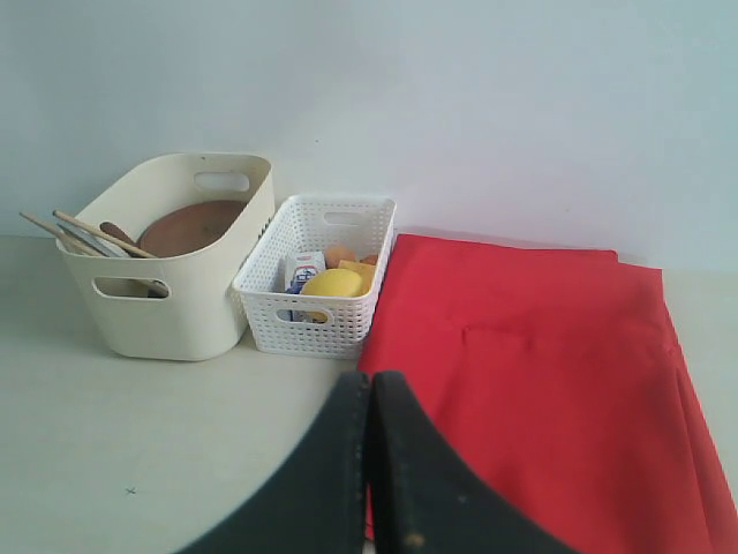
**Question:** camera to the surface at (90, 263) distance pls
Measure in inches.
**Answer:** about 21.2 inches

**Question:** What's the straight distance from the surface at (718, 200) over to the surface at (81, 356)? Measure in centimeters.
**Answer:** about 72.0 centimeters

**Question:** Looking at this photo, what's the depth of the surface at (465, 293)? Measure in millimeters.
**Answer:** about 639 millimeters

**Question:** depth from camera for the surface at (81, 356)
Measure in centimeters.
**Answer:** about 62.6 centimeters

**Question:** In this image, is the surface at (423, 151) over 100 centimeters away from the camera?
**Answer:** no

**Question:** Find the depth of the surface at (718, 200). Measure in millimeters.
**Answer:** about 632 millimeters

